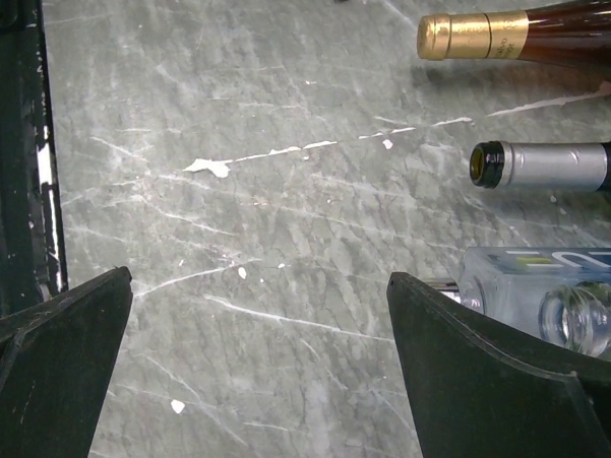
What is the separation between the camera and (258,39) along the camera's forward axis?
1.118ft

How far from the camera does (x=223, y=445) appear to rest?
1.011 ft

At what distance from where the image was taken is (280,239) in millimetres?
324

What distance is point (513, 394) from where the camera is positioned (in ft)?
0.235

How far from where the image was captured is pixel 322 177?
12.92 inches

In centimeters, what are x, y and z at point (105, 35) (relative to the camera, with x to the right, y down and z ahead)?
(-16.3, -15.7, 34.4)

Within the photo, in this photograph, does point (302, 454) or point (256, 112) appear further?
point (256, 112)

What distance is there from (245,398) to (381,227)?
0.512 ft

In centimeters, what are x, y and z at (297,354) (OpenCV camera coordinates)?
(-0.6, 8.9, 31.4)

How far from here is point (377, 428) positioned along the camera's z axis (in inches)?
12.15

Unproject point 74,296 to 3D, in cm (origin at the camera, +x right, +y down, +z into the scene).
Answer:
(-6.0, 1.8, 11.1)

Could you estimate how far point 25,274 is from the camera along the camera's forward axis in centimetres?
32.2

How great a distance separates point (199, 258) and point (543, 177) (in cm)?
23.0

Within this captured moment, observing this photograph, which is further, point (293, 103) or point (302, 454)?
point (293, 103)

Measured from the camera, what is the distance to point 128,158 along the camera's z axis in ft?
1.089

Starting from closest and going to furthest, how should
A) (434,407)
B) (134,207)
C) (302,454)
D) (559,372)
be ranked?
(559,372) → (434,407) → (302,454) → (134,207)

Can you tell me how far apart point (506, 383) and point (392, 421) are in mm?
260

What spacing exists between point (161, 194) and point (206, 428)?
0.570 ft

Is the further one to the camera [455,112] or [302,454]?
[455,112]

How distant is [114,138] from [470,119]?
0.885 feet

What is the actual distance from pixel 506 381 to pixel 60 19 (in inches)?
16.14

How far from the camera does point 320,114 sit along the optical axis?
33.3 cm

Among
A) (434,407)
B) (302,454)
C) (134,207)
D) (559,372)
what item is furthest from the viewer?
(134,207)
